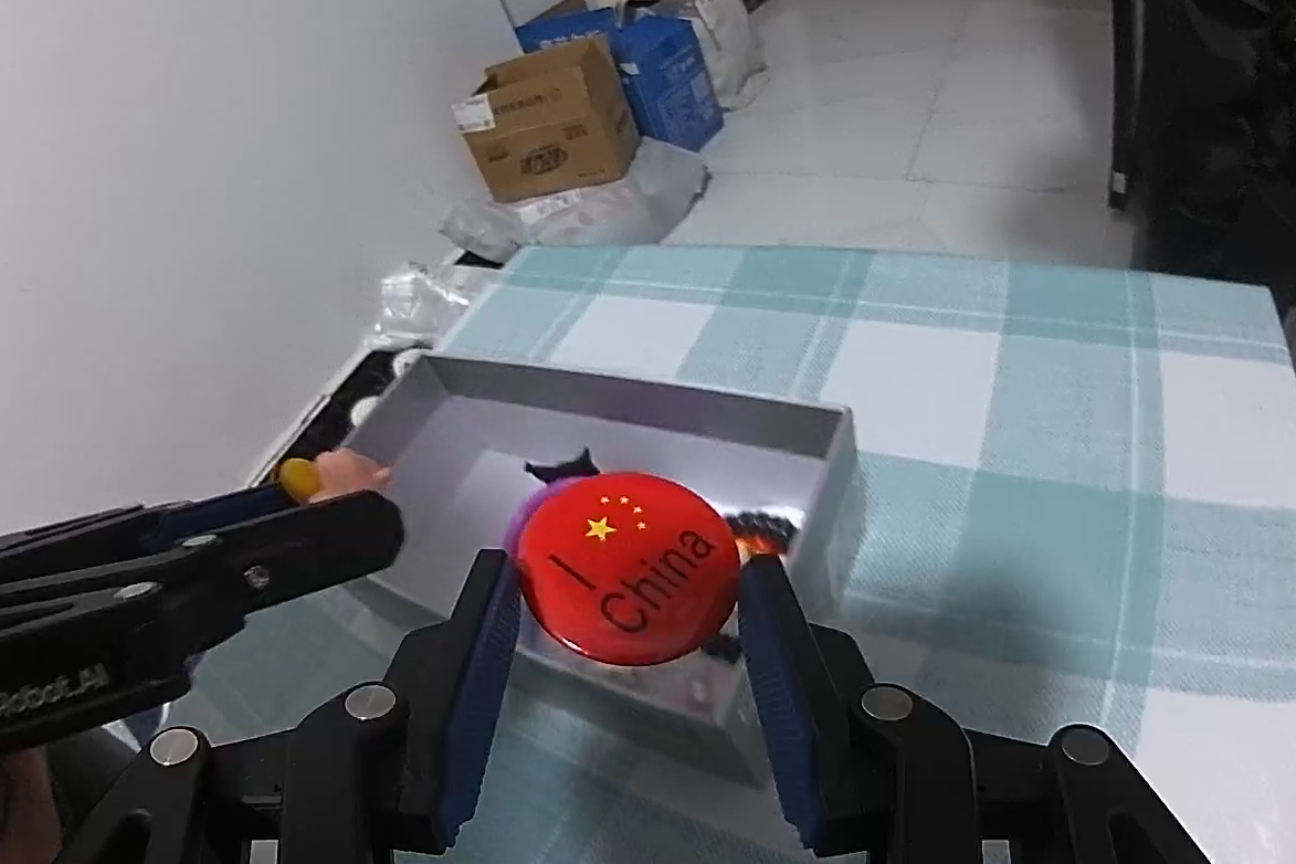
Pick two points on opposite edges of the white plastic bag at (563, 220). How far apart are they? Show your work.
True span: about 45.2 cm
Endpoints: (476, 252), (706, 170)
Span in pixels = sqrt((706 - 476)^2 + (252 - 170)^2) = 244 px
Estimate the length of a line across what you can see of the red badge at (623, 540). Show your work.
True span: about 3.7 cm
Endpoints: (609, 474), (651, 664)
Span in pixels = sqrt((651 - 609)^2 + (664 - 474)^2) = 195 px
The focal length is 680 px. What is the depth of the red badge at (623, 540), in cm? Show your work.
Distance = focal length * true span / span in pixels = 680 * 3.7 / 195 = 12.9 cm
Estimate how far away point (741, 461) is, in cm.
22.5
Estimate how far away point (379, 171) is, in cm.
108.7
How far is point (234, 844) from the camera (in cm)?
6.1
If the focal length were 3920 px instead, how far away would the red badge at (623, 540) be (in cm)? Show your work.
Distance = focal length * true span / span in pixels = 3920 * 3.7 / 195 = 74.4 cm
